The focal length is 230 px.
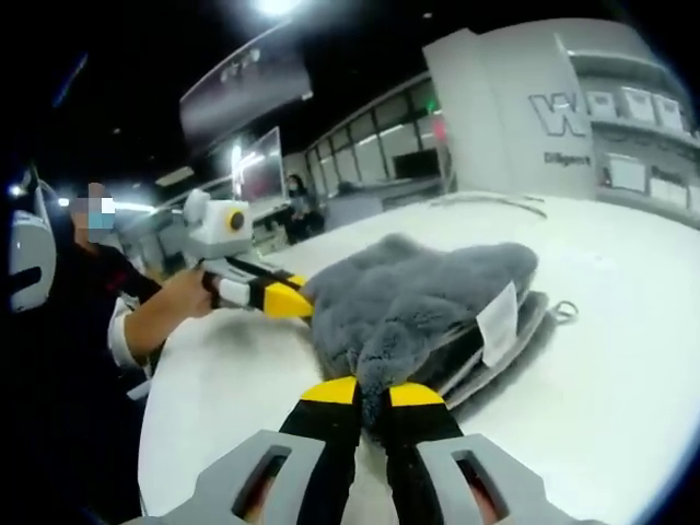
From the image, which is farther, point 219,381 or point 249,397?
point 219,381

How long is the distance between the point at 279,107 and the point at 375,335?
71.8 cm

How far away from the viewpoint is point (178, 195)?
3.524 meters

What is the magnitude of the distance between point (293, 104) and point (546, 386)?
2.563 ft

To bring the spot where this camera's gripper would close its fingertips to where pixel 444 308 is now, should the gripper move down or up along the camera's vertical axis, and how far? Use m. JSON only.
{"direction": "up", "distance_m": 0.037}

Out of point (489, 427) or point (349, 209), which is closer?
point (489, 427)

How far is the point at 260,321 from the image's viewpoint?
0.309 m

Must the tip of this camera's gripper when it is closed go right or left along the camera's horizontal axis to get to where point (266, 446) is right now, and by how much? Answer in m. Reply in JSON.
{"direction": "left", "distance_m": 0.040}

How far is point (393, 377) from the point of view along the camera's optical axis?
0.096m

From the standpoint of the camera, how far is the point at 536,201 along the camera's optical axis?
0.589 meters

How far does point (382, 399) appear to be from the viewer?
93mm

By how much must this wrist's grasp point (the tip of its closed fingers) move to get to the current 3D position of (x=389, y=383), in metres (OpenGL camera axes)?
(0.000, 0.005, 0.032)

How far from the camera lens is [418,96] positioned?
2.737 m

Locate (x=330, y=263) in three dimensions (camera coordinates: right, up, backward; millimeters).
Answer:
(-67, 19, -471)

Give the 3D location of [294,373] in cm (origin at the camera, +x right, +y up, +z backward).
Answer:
(-6.5, -9.5, -19.8)

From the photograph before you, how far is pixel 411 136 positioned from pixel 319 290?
385.3cm

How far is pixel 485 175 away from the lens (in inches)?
87.55

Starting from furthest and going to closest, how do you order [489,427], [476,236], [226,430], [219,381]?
[476,236], [219,381], [226,430], [489,427]

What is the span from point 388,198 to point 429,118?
1827 mm

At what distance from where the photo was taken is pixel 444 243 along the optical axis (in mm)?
421

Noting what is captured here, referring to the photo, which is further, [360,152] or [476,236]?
[360,152]

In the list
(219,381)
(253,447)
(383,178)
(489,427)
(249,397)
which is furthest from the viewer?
(383,178)

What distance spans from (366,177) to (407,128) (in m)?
1.486

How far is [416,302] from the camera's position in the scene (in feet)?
0.388

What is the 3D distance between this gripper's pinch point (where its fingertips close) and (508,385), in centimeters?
9.5

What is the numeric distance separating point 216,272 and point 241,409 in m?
0.136

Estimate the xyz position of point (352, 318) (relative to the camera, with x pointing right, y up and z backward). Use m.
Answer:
(-0.007, -0.029, -0.142)
